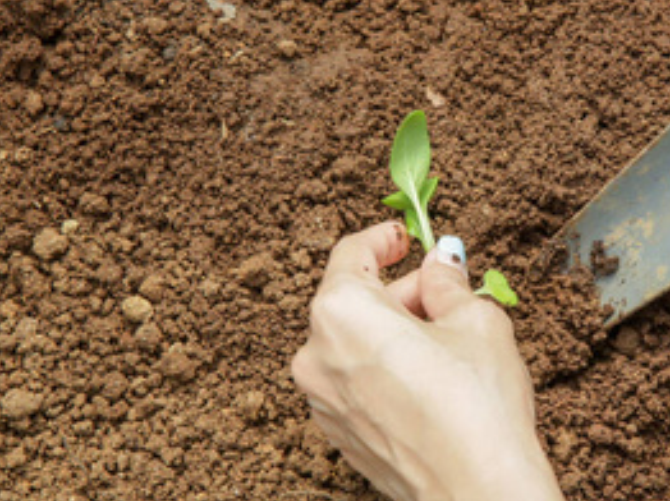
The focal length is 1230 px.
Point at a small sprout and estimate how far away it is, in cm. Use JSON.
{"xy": [420, 195], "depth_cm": 60.1}
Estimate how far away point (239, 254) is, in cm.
62.6
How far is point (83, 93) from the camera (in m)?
0.63
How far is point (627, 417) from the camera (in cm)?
59.5
